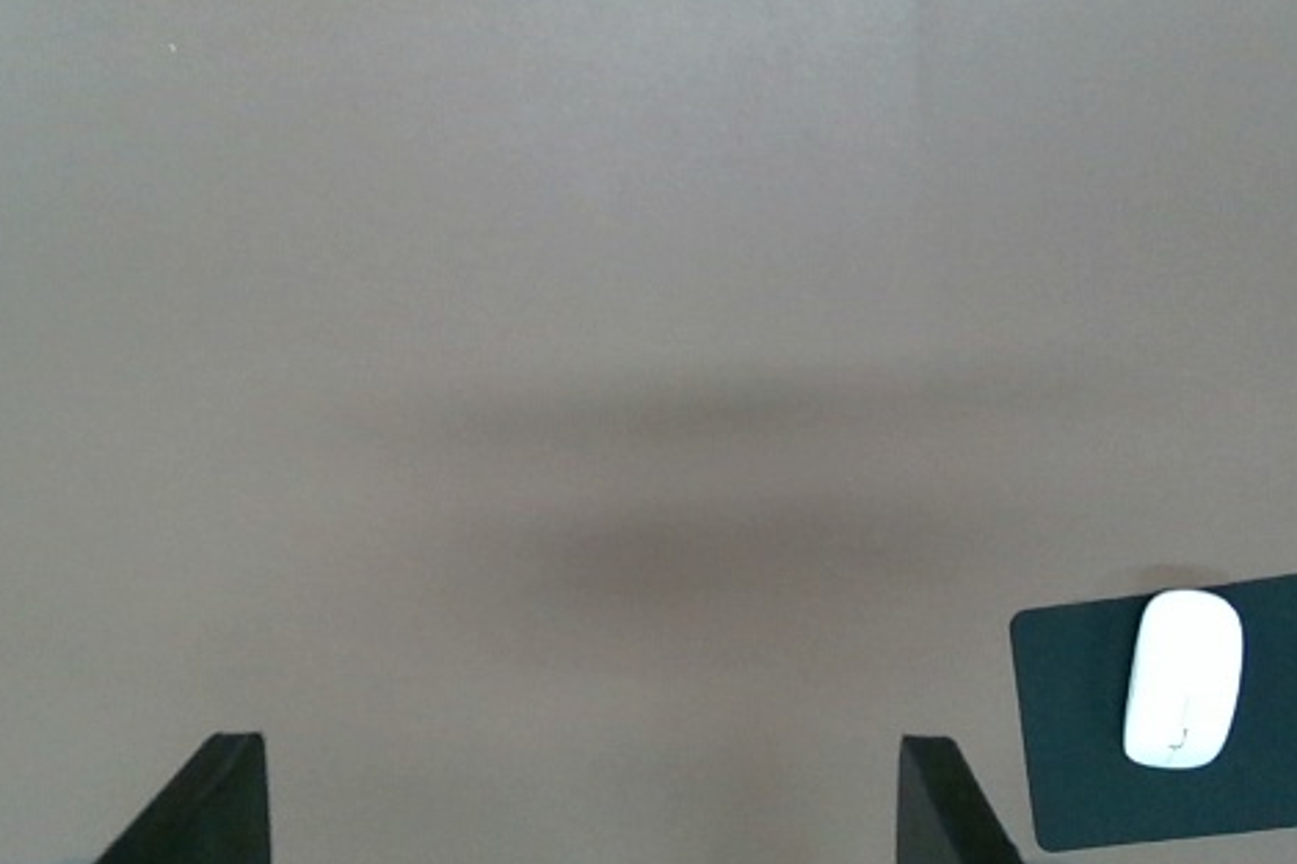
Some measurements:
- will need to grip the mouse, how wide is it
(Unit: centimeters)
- 6.0 cm
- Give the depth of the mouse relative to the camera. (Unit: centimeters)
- 61.7 cm
